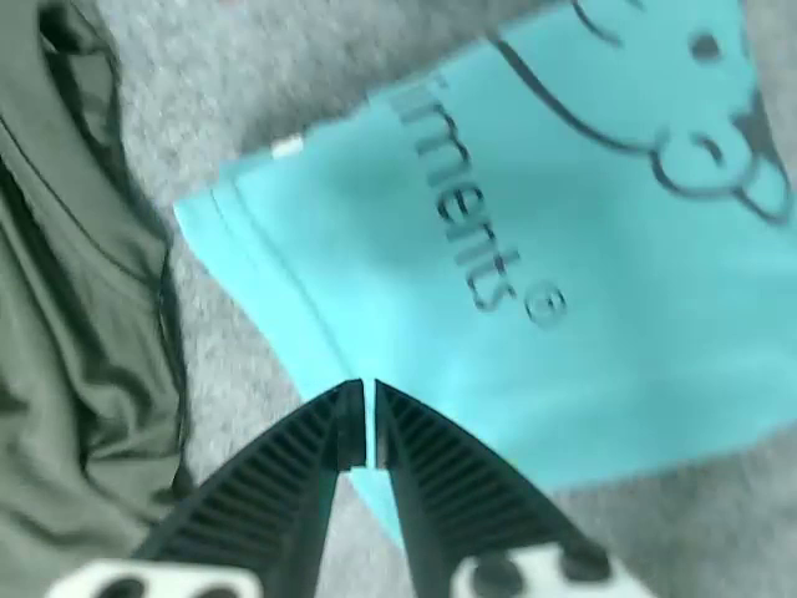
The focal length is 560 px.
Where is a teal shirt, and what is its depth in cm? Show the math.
Position in the image: (536, 249)
Opposite edges: (444, 62), (562, 486)
Span in the image = sqrt((562 - 444)**2 + (486 - 62)**2) = 440 px
Real span ~ 13.2 cm
Distance = focal length * real span / span in the image = 560 * 13.2 / 440 = 16.8 cm
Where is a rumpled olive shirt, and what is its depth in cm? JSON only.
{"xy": [75, 324], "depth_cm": 19.0}
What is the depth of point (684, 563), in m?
0.214
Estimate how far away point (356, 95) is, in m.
0.186
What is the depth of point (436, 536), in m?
0.086
